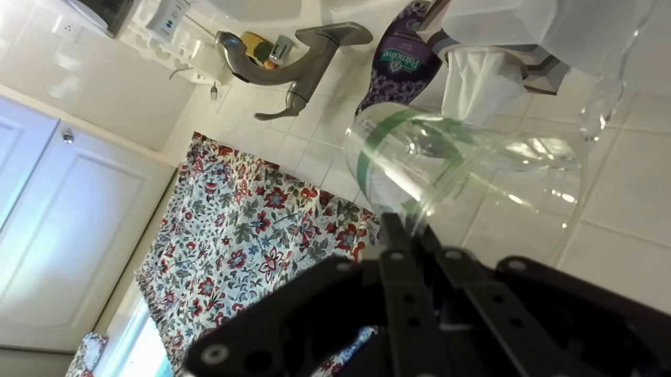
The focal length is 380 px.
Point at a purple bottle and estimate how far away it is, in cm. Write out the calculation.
Position in the image: (402, 65)
Endpoints: (374, 53), (436, 73)
Apparent size = sqrt((436 - 374)^2 + (73 - 53)^2) = 65 px
Actual size: about 10.5 cm
Distance from the camera = focal length * actual size / apparent size = 380 * 10.5 / 65 = 61.4 cm
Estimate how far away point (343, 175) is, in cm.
80.0
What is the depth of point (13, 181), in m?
1.26
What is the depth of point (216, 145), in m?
1.08
